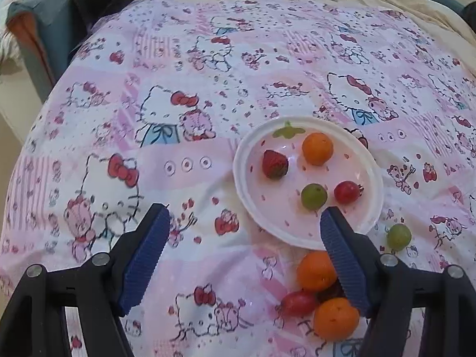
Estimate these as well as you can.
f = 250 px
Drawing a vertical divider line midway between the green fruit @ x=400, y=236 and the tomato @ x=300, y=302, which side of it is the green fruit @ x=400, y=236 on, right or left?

right

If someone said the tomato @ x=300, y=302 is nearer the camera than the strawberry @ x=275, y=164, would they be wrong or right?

right

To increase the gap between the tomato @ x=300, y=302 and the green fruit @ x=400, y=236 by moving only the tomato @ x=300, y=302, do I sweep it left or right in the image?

left

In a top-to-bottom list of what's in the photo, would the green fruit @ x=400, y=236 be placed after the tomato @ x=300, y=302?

no

